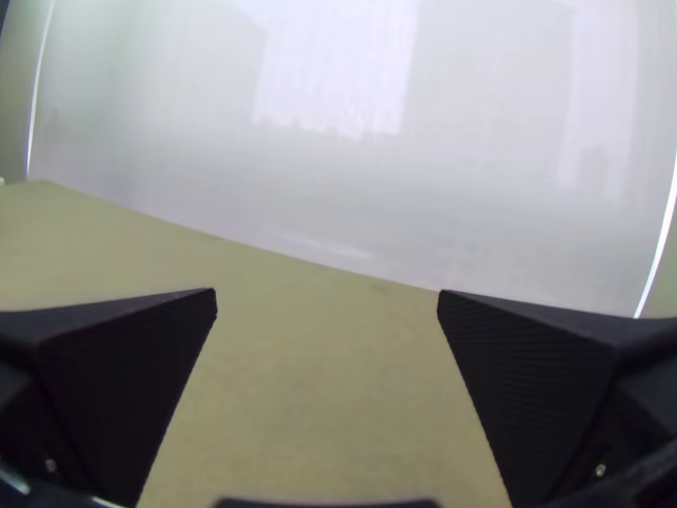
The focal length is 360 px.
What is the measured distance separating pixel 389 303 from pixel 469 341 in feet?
1.33

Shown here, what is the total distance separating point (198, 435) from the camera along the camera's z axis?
0.22 metres

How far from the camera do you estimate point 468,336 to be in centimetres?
9.2

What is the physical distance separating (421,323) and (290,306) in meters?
0.17

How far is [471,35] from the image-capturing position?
1.731ft

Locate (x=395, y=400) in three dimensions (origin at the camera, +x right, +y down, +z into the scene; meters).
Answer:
(0.051, 0.133, 0.300)

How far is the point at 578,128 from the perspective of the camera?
0.52 meters

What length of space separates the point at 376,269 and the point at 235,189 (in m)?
0.33

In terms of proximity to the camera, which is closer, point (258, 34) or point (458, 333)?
point (458, 333)

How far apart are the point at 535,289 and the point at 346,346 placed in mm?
447

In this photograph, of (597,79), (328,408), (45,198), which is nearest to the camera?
(328,408)

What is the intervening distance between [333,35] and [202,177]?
40.0 cm

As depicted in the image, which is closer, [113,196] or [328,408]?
[328,408]

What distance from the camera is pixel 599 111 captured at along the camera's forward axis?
0.50 metres

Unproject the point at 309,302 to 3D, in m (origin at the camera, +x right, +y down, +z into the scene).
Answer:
(-0.036, 0.063, 0.454)

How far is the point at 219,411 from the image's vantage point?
0.811 feet

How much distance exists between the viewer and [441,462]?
9.08 inches

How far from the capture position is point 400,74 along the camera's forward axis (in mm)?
578

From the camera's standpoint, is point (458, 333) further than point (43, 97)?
No

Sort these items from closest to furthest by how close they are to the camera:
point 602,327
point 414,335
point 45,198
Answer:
point 602,327
point 414,335
point 45,198

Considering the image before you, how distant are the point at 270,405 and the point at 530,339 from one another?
0.25 meters

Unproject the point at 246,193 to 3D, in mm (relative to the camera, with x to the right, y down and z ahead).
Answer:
(-187, -120, 701)

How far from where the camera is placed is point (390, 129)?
60.8 centimetres
